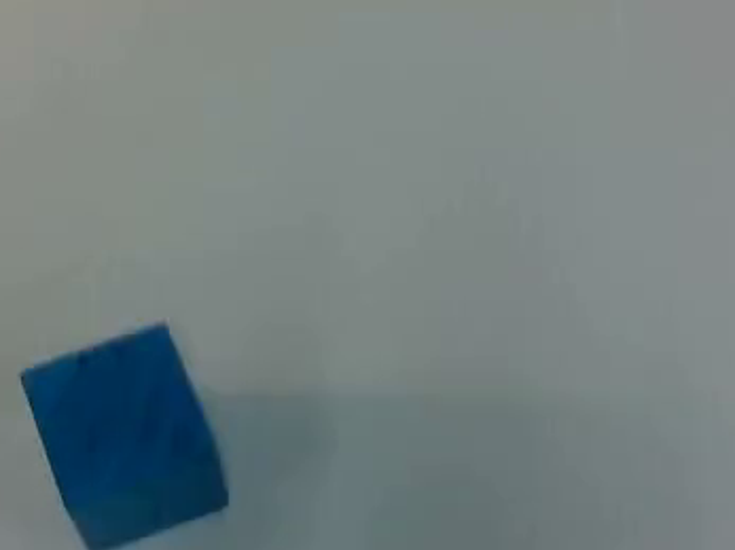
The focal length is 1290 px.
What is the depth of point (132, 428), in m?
0.387
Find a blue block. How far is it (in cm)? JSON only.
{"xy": [132, 453], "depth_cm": 38.4}
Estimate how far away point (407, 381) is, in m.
0.446
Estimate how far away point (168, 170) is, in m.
0.489
